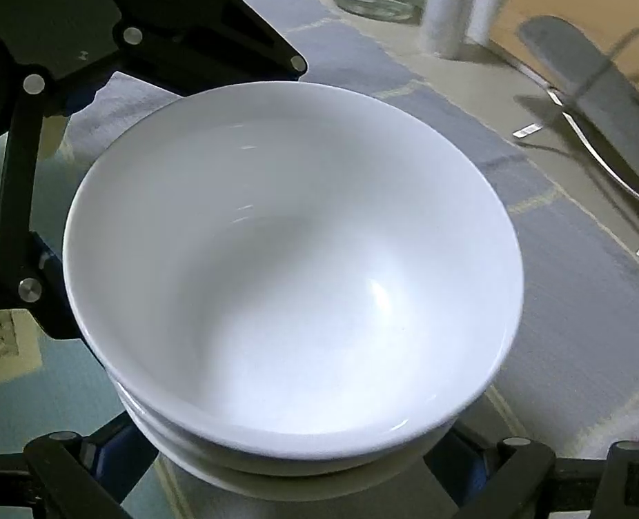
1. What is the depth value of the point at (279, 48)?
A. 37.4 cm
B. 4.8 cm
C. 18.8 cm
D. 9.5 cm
C. 18.8 cm
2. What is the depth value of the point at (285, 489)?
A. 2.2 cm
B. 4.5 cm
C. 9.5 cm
C. 9.5 cm
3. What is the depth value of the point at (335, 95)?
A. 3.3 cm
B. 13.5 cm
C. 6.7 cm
B. 13.5 cm
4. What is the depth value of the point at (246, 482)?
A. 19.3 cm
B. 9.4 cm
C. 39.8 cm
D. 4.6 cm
B. 9.4 cm
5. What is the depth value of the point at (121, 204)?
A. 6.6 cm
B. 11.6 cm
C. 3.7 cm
B. 11.6 cm
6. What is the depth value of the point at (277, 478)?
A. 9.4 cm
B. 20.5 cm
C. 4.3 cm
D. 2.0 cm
A. 9.4 cm
